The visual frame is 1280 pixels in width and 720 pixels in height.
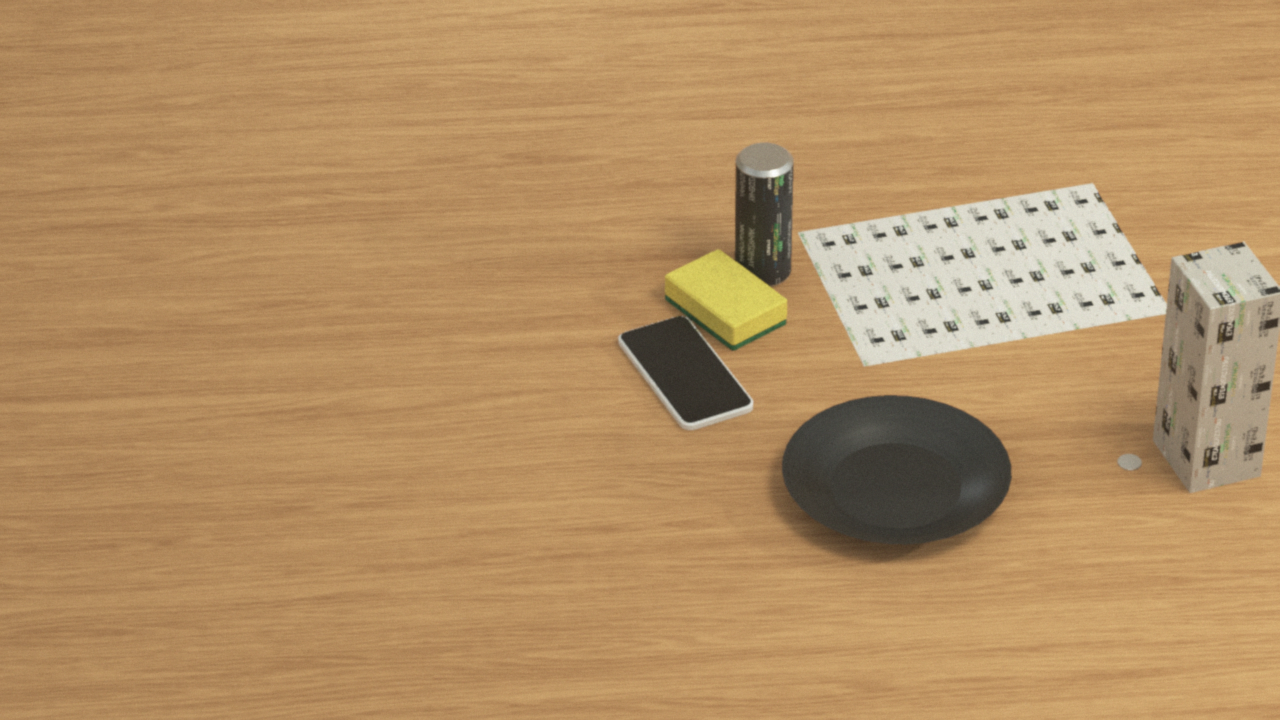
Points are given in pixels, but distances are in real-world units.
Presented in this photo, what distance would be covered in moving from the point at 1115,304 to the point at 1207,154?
0.862 ft

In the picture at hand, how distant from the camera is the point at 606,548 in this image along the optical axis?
10.305ft

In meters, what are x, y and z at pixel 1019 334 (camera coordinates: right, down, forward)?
(0.348, -0.023, 3.364)

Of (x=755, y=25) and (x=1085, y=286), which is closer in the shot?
(x=1085, y=286)

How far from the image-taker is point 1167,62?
3706mm

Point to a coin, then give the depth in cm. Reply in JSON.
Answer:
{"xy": [1129, 462], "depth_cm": 321.9}

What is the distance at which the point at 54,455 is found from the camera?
324.4cm

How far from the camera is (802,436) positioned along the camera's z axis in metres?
3.221

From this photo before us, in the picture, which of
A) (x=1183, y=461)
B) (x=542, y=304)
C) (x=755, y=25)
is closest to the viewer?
(x=1183, y=461)

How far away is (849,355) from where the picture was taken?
3.343 m

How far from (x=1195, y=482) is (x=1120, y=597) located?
0.155m

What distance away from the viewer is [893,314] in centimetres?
338.9

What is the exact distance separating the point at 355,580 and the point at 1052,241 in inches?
30.97

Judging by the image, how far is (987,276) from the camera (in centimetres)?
343.3

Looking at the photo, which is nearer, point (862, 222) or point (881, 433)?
point (881, 433)

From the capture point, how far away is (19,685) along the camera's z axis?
9.896ft

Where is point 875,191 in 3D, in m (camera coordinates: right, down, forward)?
(0.227, -0.162, 3.539)

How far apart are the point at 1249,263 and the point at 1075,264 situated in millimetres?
354
